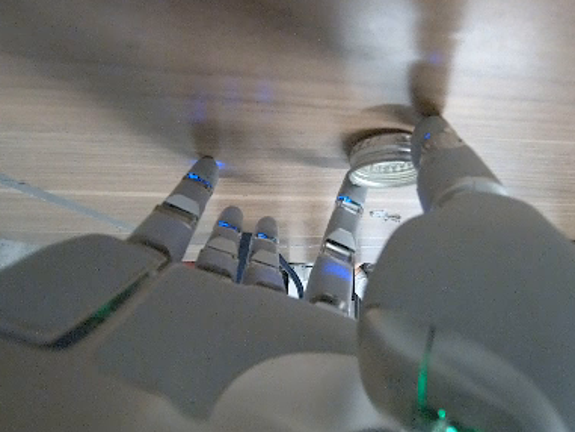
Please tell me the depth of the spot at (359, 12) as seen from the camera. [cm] about 8.7 cm
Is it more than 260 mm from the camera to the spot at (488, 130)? no
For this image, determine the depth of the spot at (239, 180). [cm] about 22.8 cm
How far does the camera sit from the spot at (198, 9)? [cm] about 9.3 cm
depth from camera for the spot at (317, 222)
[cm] about 34.2 cm
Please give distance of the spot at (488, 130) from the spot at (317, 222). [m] about 0.213 m
